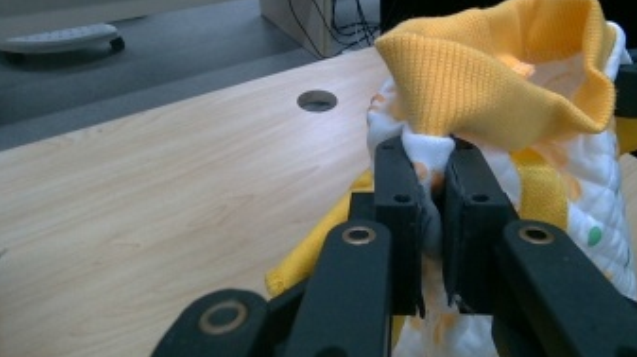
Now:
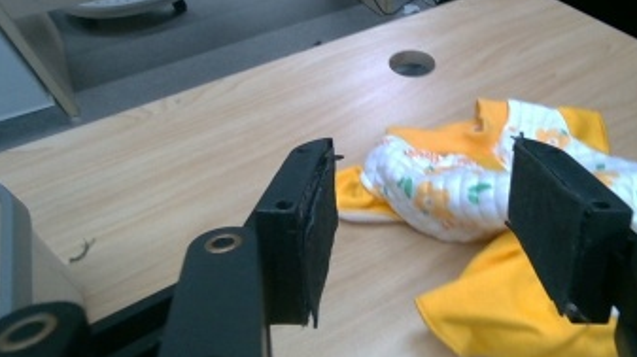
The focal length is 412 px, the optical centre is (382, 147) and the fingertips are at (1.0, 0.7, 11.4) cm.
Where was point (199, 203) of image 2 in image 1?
[111, 216]
